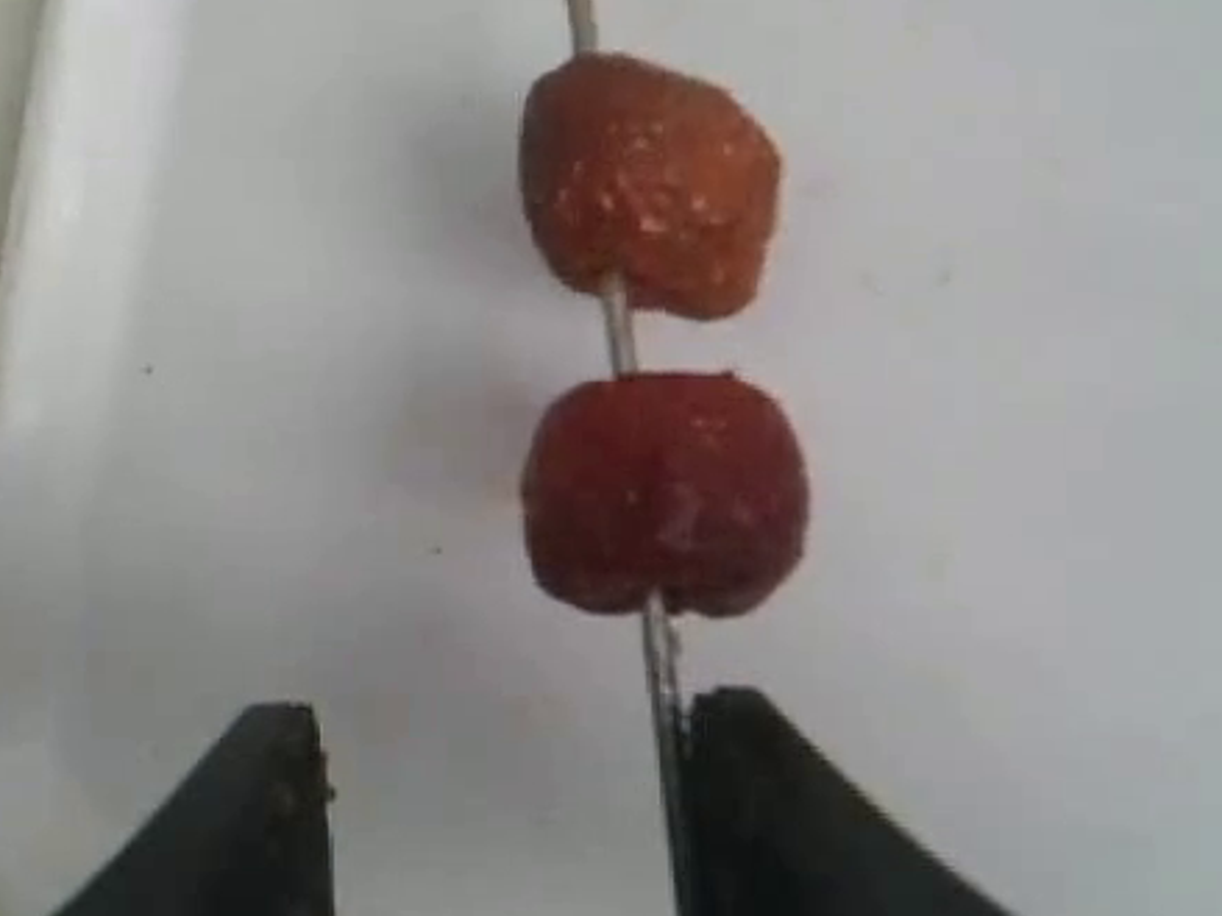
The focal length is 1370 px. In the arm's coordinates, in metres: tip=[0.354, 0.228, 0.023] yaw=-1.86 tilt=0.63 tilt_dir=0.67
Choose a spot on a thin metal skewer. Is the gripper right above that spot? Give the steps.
Thin metal skewer: pixel (675, 750)
Going straight down, the gripper lands at: (662, 721)
Error right in the image ~ 0.015 m
Error up in the image ~ 0.006 m, ignoring height (the point only appears below the landing spot because of the viewpoint)
Image right, in the arm's axes = (cos(yaw), sin(yaw)) = (cos(-1.86), sin(-1.86)) = (-0.285, -0.958)
Image up, in the arm's axes = (-sin(yaw), cos(yaw)) = (0.958, -0.285)
Move = error right * image right + error up * image up = 0.015 * (-0.285, -0.958) + 0.006 * (0.958, -0.285) = (0.001, -0.016) m
New position = tip + move = (0.354, 0.228) + (0.001, -0.016) = (0.355, 0.212) m
Length of the move = sqrt(0.001**2 + (-0.016)**2) = 0.016 m
Lined up (within 0.02 m)? 0.016 < 0.02, so yes
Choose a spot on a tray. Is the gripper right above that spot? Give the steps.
Tray: pixel (1053, 51)
Going straight down, the gripper lands at: (662, 721)
Error right in the image ~ 0.038 m
Error up in the image ~ 0.070 m
Image right, in the arm's axes = (cos(yaw), sin(yaw)) = (cos(-1.86), sin(-1.86)) = (-0.285, -0.958)
Image up, in the arm's axes = (-sin(yaw), cos(yaw)) = (0.958, -0.285)
Move = error right * image right + error up * image up = 0.038 * (-0.285, -0.958) + 0.070 * (0.958, -0.285) = (0.056, -0.056) m
New position = tip + move = (0.354, 0.228) + (0.056, -0.056) = (0.410, 0.172) m
Length of the move = sqrt(0.056**2 + (-0.056)**2) = 0.079 m
Lined up (within 0.02 m)? 0.079 >= 0.02, so no
